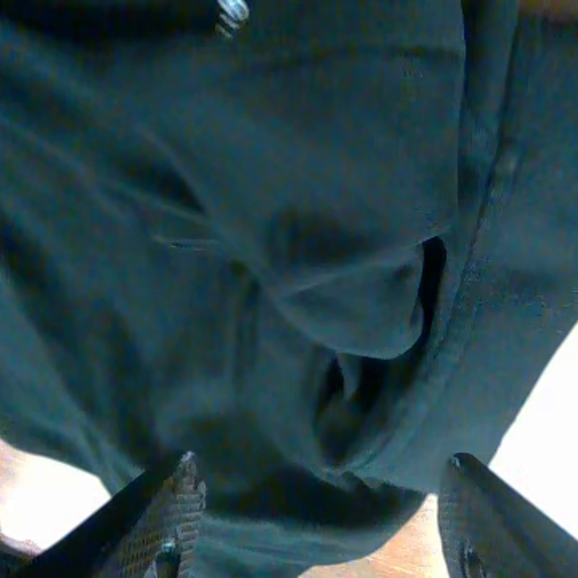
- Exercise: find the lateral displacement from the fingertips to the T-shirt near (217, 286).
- left 2in
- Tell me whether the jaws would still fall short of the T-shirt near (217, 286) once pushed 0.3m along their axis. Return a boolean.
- false
